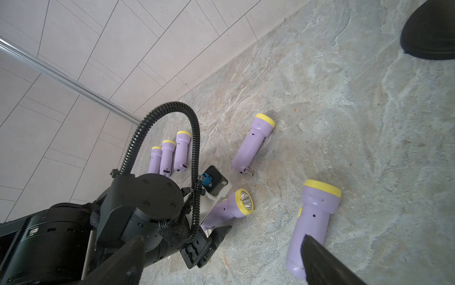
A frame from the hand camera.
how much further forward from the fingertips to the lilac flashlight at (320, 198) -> 101 mm from the fingertips.
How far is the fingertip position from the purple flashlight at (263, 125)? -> It's 264 mm.
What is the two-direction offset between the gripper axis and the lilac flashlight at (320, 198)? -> Go 131 mm right and 58 mm down.
